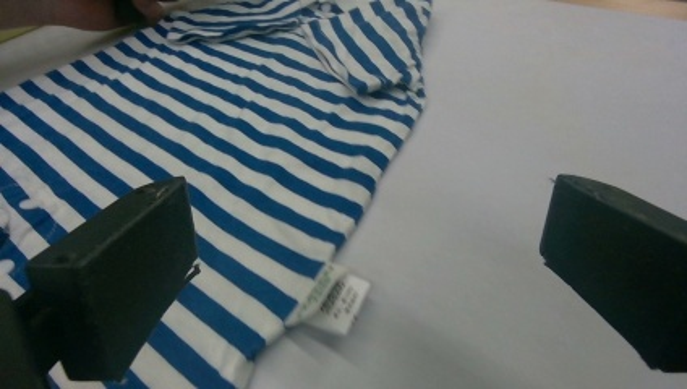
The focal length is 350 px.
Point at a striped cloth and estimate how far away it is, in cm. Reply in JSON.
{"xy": [256, 98], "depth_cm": 24.6}
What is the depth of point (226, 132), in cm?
22.2
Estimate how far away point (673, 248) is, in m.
0.060
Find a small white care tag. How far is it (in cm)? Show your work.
Position in the image: (334, 316)
Endpoints: (325, 329), (353, 274)
Size in the image = √((353 - 325)² + (329 - 274)²) = 62 px
Real size ≈ 2.4 cm
Distance from the camera = focal length · real size / size in the image = 350 · 2.4 / 62 = 13.5 cm
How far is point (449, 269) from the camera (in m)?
0.153
